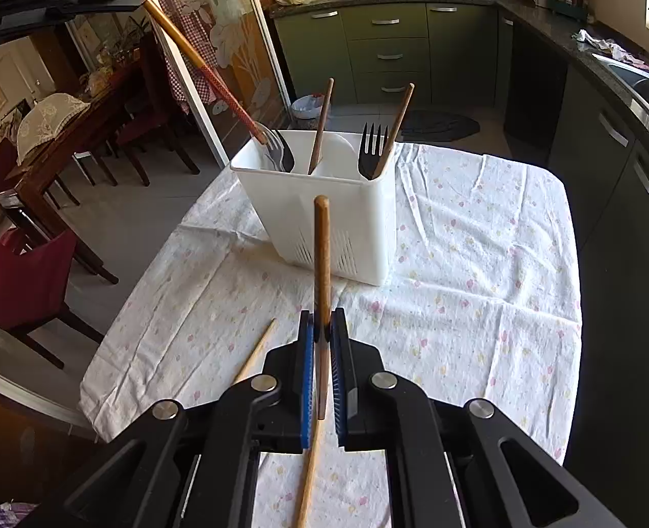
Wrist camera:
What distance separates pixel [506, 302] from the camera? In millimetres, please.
approximately 300 mm

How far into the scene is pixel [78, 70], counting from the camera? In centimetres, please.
approximately 243.0 cm

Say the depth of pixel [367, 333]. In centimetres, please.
approximately 32.0 cm

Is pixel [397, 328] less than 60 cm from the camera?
yep

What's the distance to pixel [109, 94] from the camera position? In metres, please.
approximately 1.398 m

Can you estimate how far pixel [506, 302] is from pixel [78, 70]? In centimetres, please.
approximately 459.8 cm

